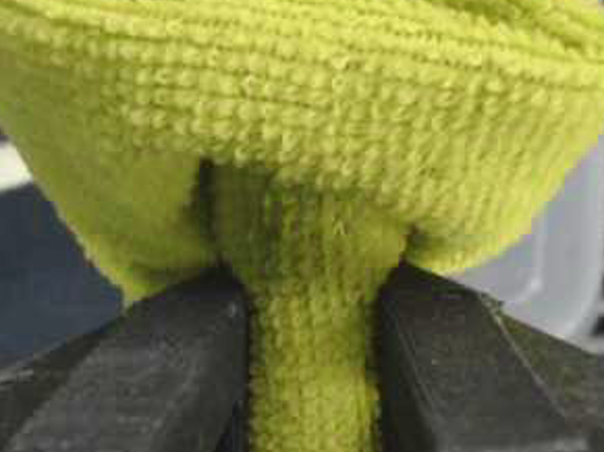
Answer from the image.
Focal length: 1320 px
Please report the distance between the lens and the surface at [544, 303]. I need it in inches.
16.3 in
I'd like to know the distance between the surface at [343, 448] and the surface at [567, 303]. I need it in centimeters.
28.1 cm
